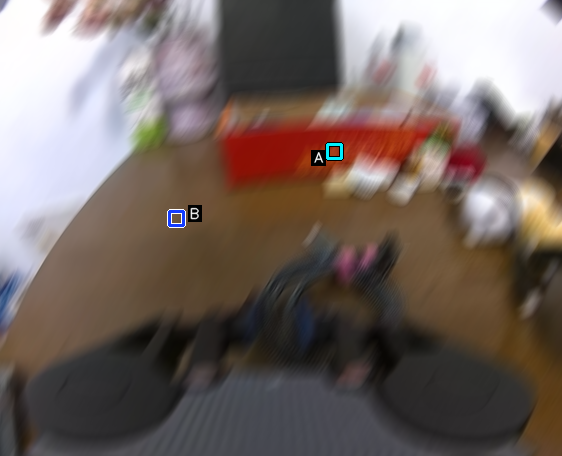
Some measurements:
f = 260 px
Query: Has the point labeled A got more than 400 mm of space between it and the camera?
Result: nope
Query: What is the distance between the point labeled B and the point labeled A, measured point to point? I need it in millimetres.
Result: approx. 190 mm
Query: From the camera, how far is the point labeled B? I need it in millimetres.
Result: approx. 264 mm
